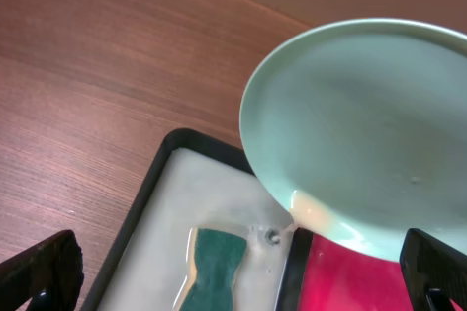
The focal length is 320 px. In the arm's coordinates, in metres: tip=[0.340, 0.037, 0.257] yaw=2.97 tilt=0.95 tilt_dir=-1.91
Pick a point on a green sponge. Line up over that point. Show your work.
Green sponge: at (216, 247)
Where the gripper would land: (182, 281)
Gap right in the image ≈ 0.029 m
Gap up in the image ≈ 0.032 m
Image right, in the arm's axes = (cos(yaw), sin(yaw)) = (cos(2.97), sin(2.97)) = (-0.985, 0.171)
Image up, in the arm's axes = (-sin(yaw), cos(yaw)) = (-0.171, -0.985)
Move = gap right × image right + gap up × image up = 0.029 × (-0.985, 0.171) + 0.032 × (-0.171, -0.985) = (-0.034, -0.027) m
Target = tip + move = (0.340, 0.037) + (-0.034, -0.027) = (0.306, 0.010) m
Length of the move = √((-0.034)² + (-0.027)²) = 0.043 m
Lined up before the move (within 0.02 m)? 0.043 ≥ 0.02, so no
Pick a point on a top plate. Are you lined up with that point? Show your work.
Top plate: at (398, 118)
Where the gripper would land: (182, 281)
Gap right in the image ≈ 0.098 m
Gap up in the image ≈ 0.077 m
Image right, in the arm's axes = (cos(yaw), sin(yaw)) = (cos(2.97), sin(2.97)) = (-0.985, 0.171)
Image up, in the arm's axes = (-sin(yaw), cos(yaw)) = (-0.171, -0.985)
Move = gap right × image right + gap up × image up = 0.098 × (-0.985, 0.171) + 0.077 × (-0.171, -0.985) = (-0.110, -0.059) m
Target = tip + move = (0.340, 0.037) + (-0.110, -0.059) = (0.230, -0.022) m
Length of the move = √((-0.110)² + (-0.059)²) = 0.125 m
Lined up (within 0.02 m)? 0.125 ≥ 0.02, so no
